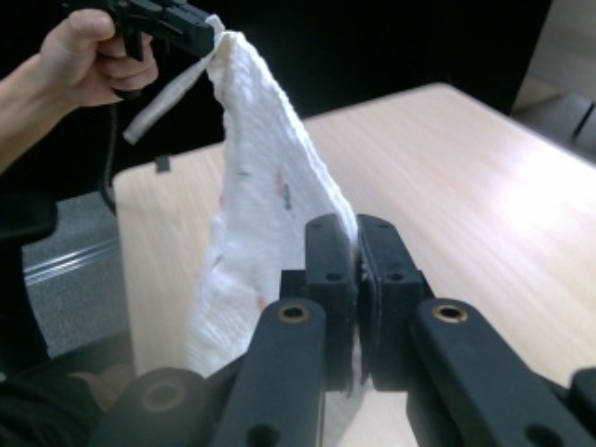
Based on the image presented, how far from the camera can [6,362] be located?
57.0 centimetres

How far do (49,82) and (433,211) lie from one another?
1.374 feet

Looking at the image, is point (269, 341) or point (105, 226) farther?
point (105, 226)

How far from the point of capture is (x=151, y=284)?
0.443m

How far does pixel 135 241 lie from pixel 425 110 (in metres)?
0.497

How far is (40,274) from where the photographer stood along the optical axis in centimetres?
140.9

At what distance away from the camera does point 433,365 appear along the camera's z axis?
0.061 m

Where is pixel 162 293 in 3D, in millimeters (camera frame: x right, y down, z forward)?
(-142, 74, 432)

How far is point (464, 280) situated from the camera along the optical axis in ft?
1.332

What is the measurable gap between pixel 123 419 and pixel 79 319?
1.390 meters

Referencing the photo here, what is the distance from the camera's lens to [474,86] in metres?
1.293

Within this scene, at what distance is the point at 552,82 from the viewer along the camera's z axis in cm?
154.9

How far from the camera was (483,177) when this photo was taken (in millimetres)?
525

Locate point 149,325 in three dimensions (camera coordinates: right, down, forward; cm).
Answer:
(-14.5, 10.0, 40.3)

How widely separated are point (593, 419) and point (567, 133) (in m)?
2.040

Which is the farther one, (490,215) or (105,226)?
(105,226)

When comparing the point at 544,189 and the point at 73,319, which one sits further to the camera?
the point at 73,319
